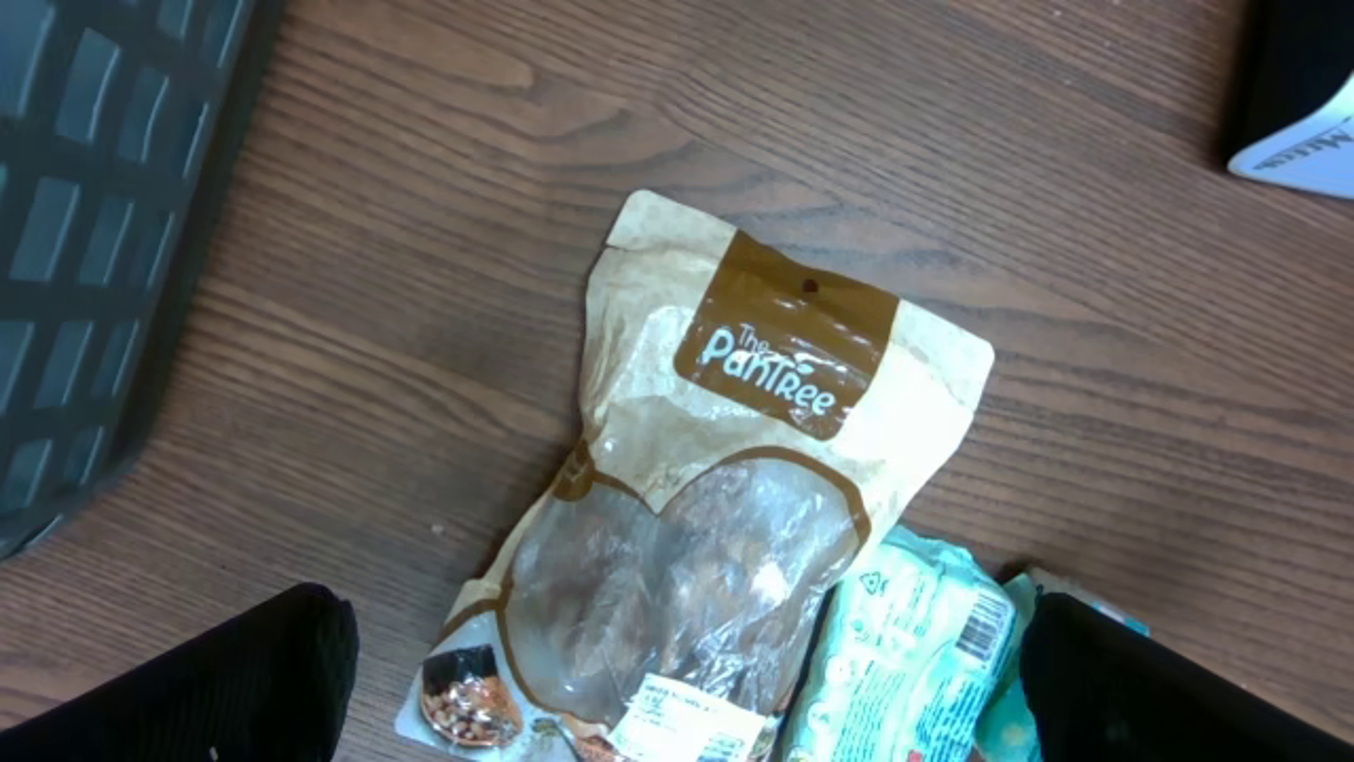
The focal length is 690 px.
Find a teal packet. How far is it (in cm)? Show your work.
Position in the image: (904, 665)
Edges: (820, 635), (987, 695)
Span in the image = √((987 - 820)² + (695 - 635)²) = 177 px
Actual span ≈ 7.1 cm
Depth = focal length × actual span / span in the image = 690 × 7.1 / 177 = 27.7 cm
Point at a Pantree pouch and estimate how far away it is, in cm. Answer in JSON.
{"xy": [777, 388], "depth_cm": 25.1}
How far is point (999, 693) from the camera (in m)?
0.270
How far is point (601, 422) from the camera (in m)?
0.242
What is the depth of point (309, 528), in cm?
27.1
